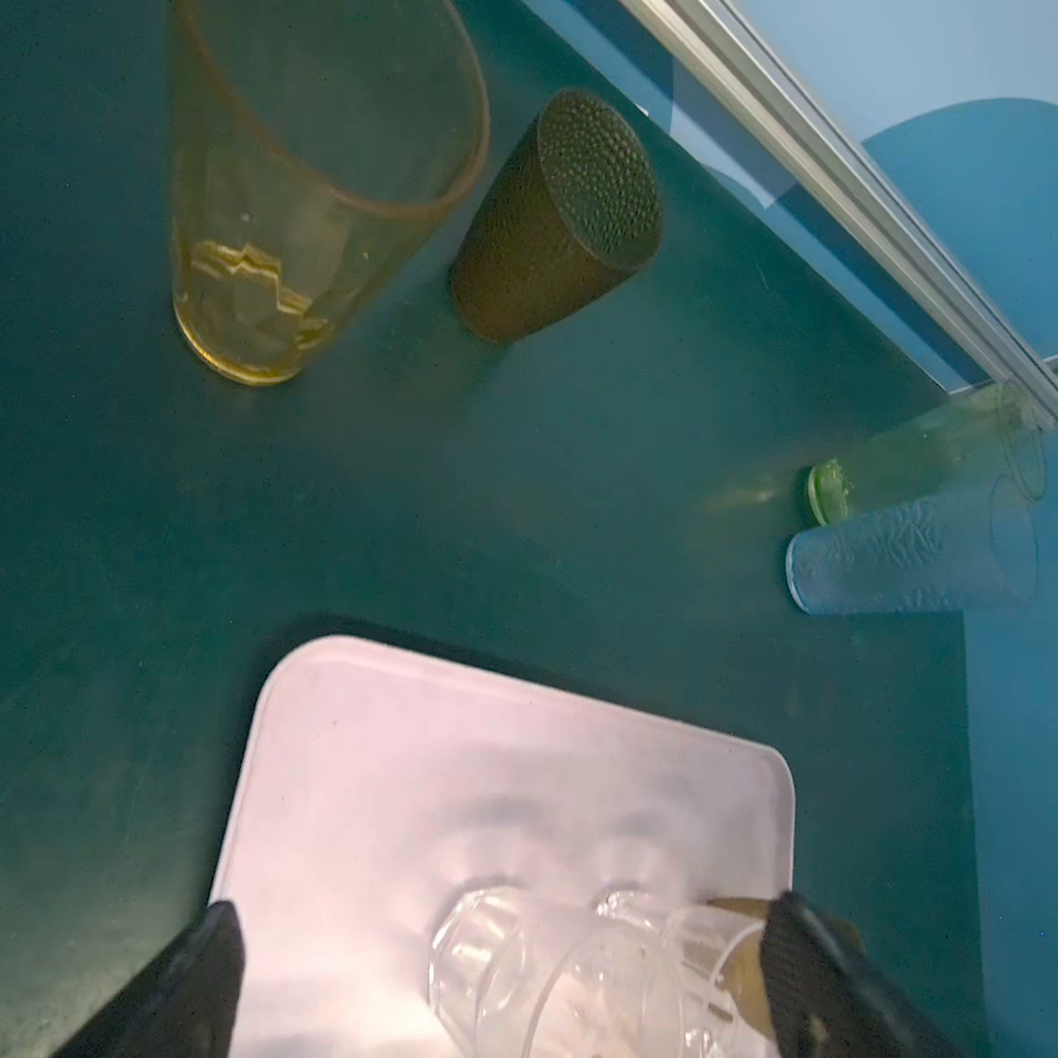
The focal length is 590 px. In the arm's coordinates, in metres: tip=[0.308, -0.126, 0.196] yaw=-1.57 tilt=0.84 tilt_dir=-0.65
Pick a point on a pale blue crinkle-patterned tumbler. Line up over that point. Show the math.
Pale blue crinkle-patterned tumbler: at (940, 553)
Where the gripper would land: (250, 784)
Offset right in the image ≈ 0.391 m
Offset up in the image ≈ 0.114 m
Image right, in the arm's axes = (cos(yaw), sin(yaw)) = (cos(-1.57), sin(-1.57)) = (0.001, -1.000)
Image up, in the arm's axes = (-sin(yaw), cos(yaw)) = (1.000, 0.001)
Move = offset right * image right + offset up * image up = 0.391 * (0.001, -1.000) + 0.114 * (1.000, 0.001) = (0.114, -0.391) m
New position = tip + move = (0.308, -0.126) + (0.114, -0.391) = (0.422, -0.517) m
Distance to move = sqrt(0.114^2 + (-0.391)^2) = 0.407 m
Lined up before the move (within 0.02 m)? 0.407 >= 0.02, so no
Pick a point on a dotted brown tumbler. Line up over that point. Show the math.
Dotted brown tumbler: at (563, 233)
Where the gripper would land: (250, 784)
Offset right in the image ≈ 0.090 m
Offset up in the image ≈ 0.209 m
Image right, in the arm's axes = (cos(yaw), sin(yaw)) = (cos(-1.57), sin(-1.57)) = (0.001, -1.000)
Image up, in the arm's axes = (-sin(yaw), cos(yaw)) = (1.000, 0.001)
Move = offset right * image right + offset up * image up = 0.090 * (0.001, -1.000) + 0.209 * (1.000, 0.001) = (0.209, -0.090) m
New position = tip + move = (0.308, -0.126) + (0.209, -0.090) = (0.517, -0.216) m
Distance to move = sqrt(0.209^2 + (-0.090)^2) = 0.228 m
Lined up before the move (within 0.02 m)? 0.228 >= 0.02, so no
